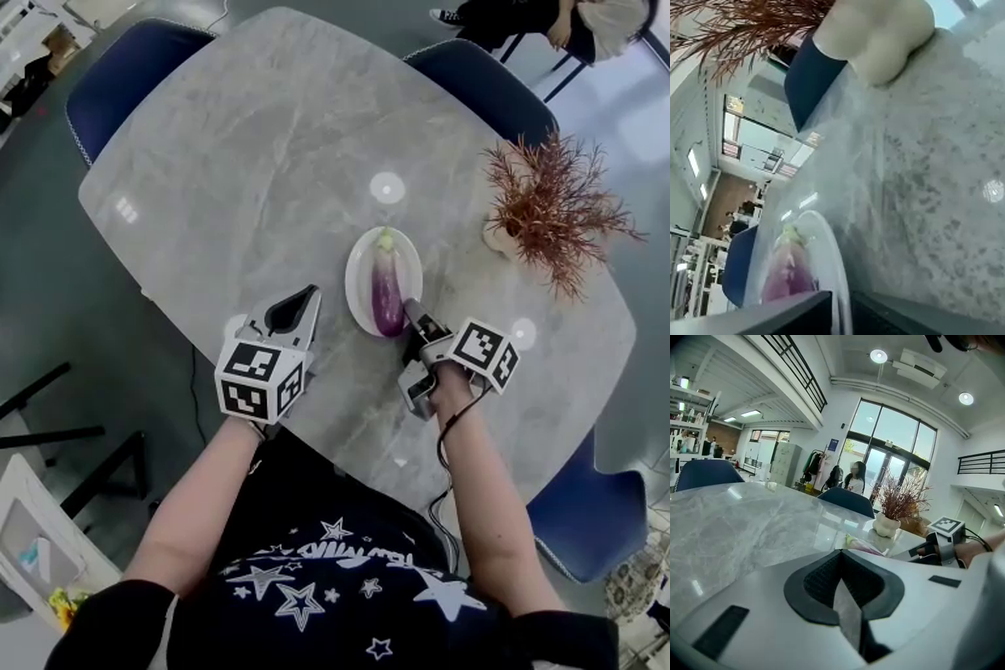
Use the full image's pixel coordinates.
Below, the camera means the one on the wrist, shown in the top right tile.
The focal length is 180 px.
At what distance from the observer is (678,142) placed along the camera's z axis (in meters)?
3.01

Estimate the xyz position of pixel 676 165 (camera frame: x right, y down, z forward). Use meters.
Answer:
(-3.147, -0.191, 2.991)

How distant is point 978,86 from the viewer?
0.279ft

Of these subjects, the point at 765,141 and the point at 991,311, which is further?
the point at 765,141

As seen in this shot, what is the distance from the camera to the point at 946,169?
8.6 centimetres

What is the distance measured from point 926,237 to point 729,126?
222.82 inches

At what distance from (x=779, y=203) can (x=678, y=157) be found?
12.427ft

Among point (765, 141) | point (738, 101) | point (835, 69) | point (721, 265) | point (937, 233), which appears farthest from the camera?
point (765, 141)

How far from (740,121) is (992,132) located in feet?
17.39

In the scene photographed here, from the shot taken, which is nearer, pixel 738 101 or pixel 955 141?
pixel 955 141

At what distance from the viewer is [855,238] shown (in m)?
0.13

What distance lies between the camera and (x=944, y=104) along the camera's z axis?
0.341 ft

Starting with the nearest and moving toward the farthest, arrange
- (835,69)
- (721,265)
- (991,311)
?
(991,311), (835,69), (721,265)

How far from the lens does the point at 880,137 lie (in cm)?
15.3

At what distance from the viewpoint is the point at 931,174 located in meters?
0.09

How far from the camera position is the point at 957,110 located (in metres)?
0.09

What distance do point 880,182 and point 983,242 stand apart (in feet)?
0.27

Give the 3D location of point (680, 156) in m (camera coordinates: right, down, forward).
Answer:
(-3.065, -0.349, 3.025)

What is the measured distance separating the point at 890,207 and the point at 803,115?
455 millimetres

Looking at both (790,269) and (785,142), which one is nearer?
(790,269)

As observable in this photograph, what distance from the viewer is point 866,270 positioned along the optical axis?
4.09 inches

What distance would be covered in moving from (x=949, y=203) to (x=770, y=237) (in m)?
0.43

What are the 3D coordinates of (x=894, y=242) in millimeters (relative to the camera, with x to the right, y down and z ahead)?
(33, 42, 96)
